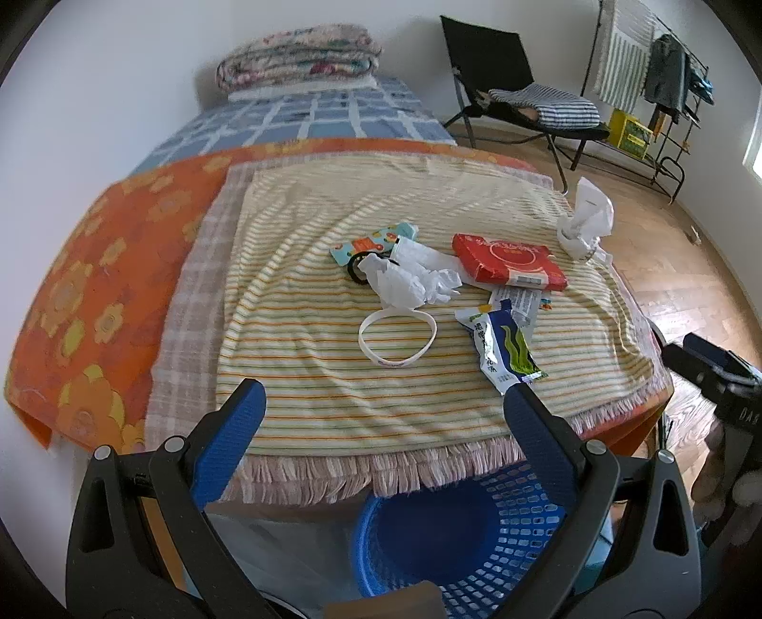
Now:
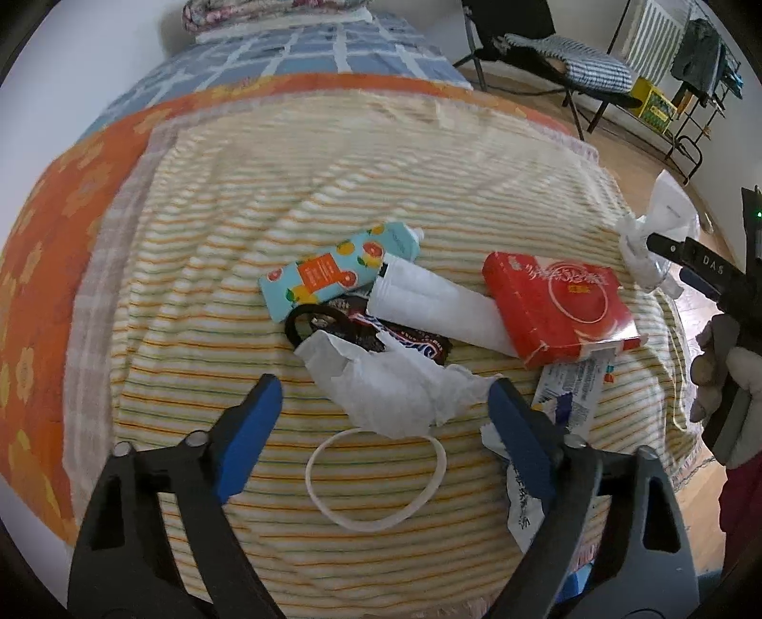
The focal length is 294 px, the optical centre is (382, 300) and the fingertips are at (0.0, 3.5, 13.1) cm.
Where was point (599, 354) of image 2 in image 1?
[528, 283]
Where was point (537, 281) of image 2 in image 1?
[483, 246]
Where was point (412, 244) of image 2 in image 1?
[412, 232]
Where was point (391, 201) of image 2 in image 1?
[400, 215]
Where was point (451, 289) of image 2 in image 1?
[433, 251]
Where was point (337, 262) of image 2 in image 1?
[373, 240]
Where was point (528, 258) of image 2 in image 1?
[478, 237]
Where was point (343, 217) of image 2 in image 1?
[373, 223]
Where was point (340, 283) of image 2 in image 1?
[375, 248]
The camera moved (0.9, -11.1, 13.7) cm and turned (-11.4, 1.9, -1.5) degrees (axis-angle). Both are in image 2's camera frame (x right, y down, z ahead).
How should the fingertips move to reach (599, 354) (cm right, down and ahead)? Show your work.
Same point in image 1: (528, 283)
Lens distortion: too large to triangulate
Estimated depth ~ 15.0 cm
Right of the camera ~ 14.1 cm
Down from the camera ~ 3.5 cm
Offset = (right, down, depth) - fingertips = (14.1, 3.5, 15.0) - (0.0, 3.5, 13.1) = (14.1, 0.0, 1.9) cm
If I closed now, would that point be between the fingertips? no
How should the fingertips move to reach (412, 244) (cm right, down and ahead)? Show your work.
Same point in image 1: (412, 232)
Lens distortion: small
Corrected for the turn = (412, 232) rotated by (11.4, -1.9, 1.5) degrees = (407, 168)
Parallax in y = 168 - 244 = -76 px
Pixels from centre = 168 - 300 = -132 px
Depth = (focal length * move down - pixels from centre * move ahead) / parallax = (294 * (-11.1) - (-132) * 13.7) / (-76) = (-3263.4 - (-1808.4)) / (-76) = -1455 / (-76) = 19.1 cm
Right of the camera = (x - centre x) * depth / focal length = (412 - 382) * 19.1 / 294 = 1.9 cm
Down from the camera = (y - centre y) * depth / focal length = (244 - 300) * 19.1 / 294 = -3.6 cm
Offset = (right, down, depth) - fingertips = (1.9, -3.6, 19.1) - (0.0, 3.5, 13.1) = (1.9, -7.1, 6.0) cm
If I closed now, would that point be between the fingertips? no
